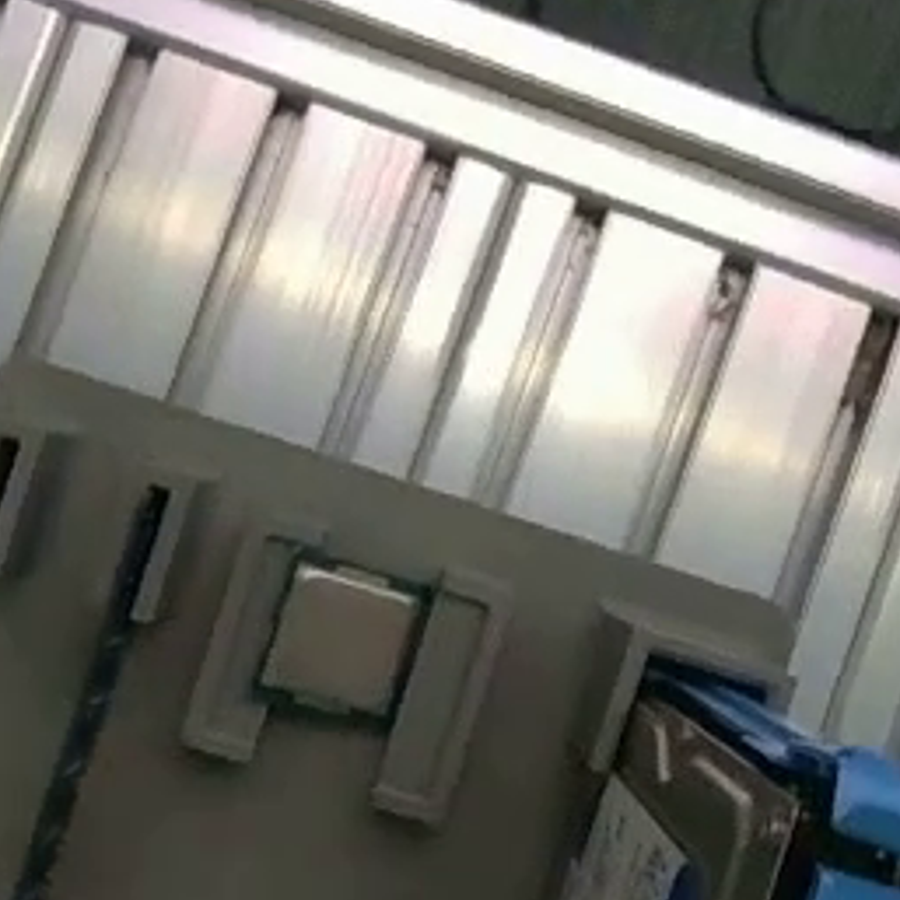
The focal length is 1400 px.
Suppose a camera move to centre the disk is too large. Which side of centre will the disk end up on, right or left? left
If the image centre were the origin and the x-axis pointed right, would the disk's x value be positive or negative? positive
